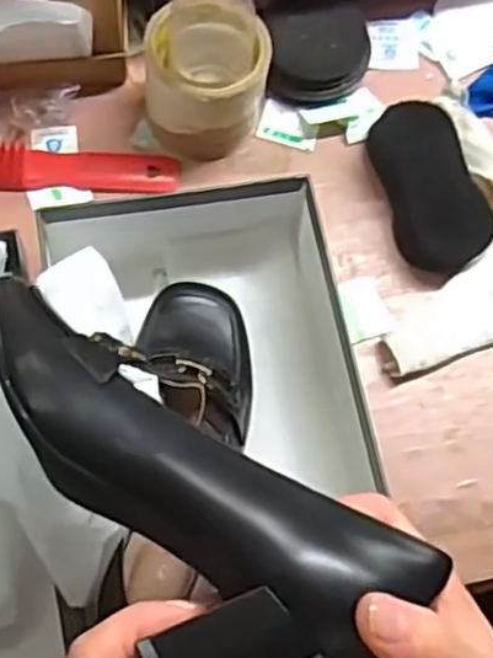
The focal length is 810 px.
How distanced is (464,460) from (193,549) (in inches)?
11.69

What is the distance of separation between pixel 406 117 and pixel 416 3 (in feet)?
0.49

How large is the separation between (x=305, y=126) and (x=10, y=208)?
0.776ft

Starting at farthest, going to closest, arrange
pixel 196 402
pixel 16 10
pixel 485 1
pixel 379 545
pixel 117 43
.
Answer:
1. pixel 485 1
2. pixel 117 43
3. pixel 16 10
4. pixel 196 402
5. pixel 379 545

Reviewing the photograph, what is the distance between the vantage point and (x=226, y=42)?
1.831ft

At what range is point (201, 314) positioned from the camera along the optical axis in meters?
0.53

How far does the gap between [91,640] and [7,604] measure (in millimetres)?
218

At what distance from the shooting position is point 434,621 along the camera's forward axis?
0.933ft

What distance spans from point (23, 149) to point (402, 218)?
0.940 feet

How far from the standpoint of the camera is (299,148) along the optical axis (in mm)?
633

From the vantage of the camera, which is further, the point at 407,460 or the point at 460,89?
the point at 460,89

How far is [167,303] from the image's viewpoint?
528 millimetres

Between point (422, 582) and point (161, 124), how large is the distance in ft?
1.31

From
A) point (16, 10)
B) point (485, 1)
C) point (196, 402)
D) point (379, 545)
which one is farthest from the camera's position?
point (485, 1)

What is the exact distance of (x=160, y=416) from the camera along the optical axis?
32.5 cm

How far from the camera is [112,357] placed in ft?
1.13

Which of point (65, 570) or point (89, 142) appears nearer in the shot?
point (65, 570)

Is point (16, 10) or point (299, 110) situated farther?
point (299, 110)

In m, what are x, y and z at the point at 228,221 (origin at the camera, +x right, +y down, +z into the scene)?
(-0.013, -0.075, 0.566)

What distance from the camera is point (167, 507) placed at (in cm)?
31.2

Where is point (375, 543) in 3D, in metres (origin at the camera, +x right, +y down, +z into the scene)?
(0.047, 0.079, 0.305)

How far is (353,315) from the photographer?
0.59m

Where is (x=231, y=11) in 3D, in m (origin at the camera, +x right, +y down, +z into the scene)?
(-0.010, -0.211, 0.533)
